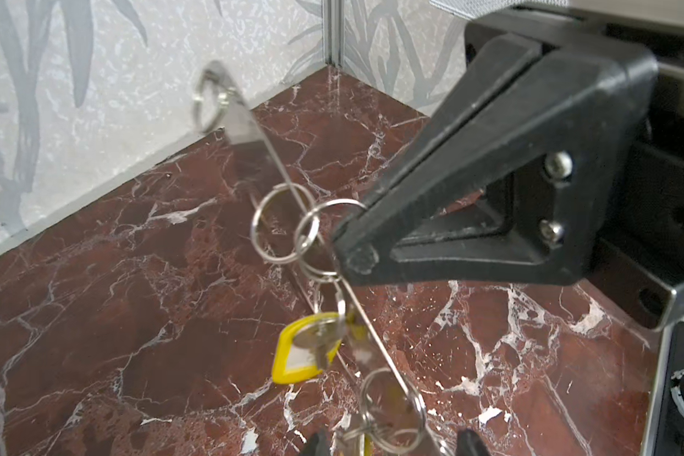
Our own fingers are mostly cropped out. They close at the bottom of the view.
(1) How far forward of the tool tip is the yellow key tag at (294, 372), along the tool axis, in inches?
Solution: 1.2 in.
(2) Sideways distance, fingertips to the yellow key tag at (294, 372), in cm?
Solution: 3.1 cm to the left.
